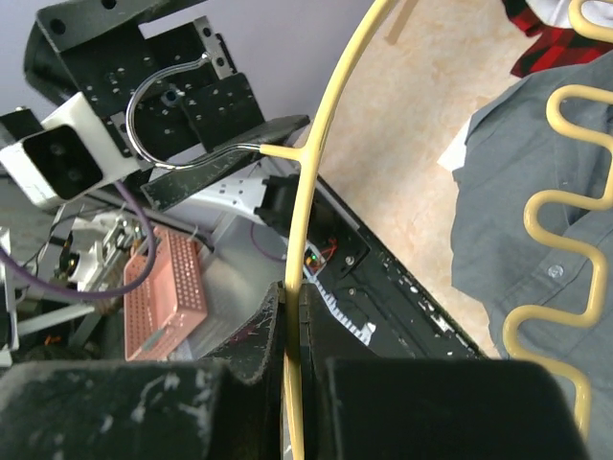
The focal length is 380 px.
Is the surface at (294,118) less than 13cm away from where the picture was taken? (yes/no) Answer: No
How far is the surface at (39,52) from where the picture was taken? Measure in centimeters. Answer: 23.4cm
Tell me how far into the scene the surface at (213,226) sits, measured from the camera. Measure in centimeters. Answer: 91.9cm
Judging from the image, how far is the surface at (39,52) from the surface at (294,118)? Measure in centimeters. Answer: 16.8cm
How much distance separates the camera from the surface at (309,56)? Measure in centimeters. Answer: 74.9cm
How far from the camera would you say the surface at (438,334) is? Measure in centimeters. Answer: 47.2cm
